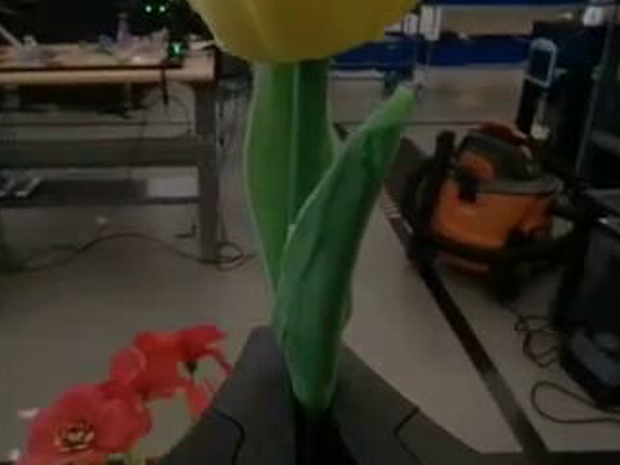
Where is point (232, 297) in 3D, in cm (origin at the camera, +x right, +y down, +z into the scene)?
(-32.8, 27.1, 256.7)

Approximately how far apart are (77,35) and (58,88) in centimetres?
45.3

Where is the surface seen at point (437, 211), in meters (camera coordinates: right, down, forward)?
(0.535, -0.088, 2.764)

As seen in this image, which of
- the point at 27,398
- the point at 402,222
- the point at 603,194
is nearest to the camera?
the point at 27,398

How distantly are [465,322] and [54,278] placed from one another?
1.730 metres

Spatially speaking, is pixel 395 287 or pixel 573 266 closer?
pixel 573 266

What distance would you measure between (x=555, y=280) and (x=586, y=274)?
2.254 feet

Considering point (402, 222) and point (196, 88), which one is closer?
point (196, 88)

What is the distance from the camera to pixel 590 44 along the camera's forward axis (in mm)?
3554

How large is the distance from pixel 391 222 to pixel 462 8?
197.8 centimetres

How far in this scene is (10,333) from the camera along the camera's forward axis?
223.4 centimetres

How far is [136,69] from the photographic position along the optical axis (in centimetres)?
230.5

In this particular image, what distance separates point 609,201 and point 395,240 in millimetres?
1110

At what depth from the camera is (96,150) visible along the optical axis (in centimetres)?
255.8

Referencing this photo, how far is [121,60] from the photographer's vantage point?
240.1 cm

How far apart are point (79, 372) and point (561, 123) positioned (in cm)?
295.9

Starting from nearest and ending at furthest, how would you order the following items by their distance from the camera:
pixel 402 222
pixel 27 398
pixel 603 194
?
pixel 27 398
pixel 603 194
pixel 402 222

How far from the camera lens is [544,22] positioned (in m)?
3.818

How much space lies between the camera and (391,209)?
3.537 m

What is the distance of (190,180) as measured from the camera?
3320mm

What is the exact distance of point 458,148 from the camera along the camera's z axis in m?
2.754

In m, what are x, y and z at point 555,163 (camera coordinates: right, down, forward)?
(1.086, -0.306, 2.938)
